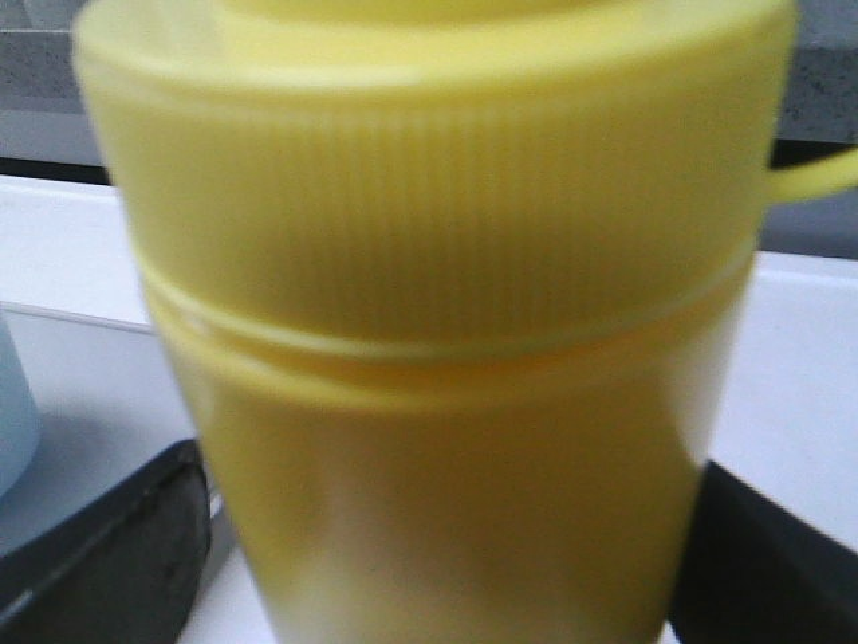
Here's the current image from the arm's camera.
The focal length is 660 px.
fingertips → the cup near <445, 244> = 4.7 cm
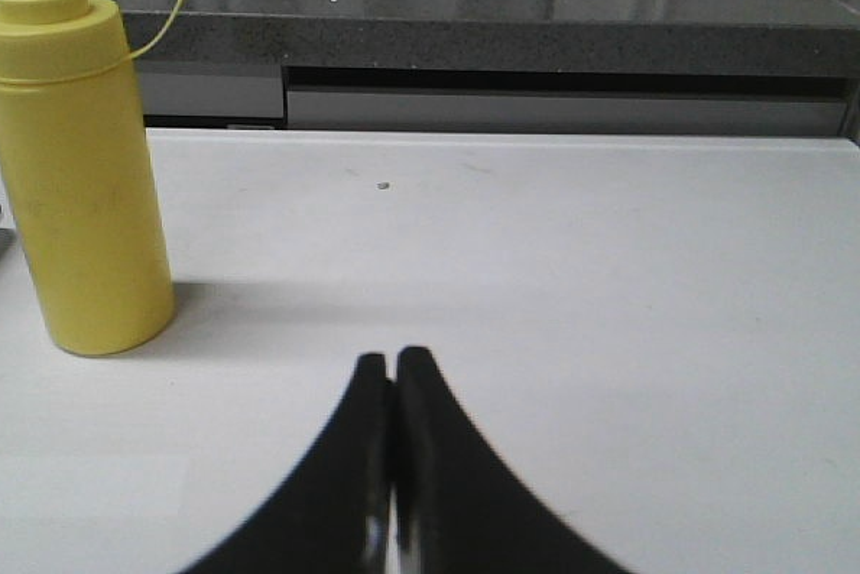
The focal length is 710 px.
fingertips → the bottle near <45, 42> = 22.6 cm
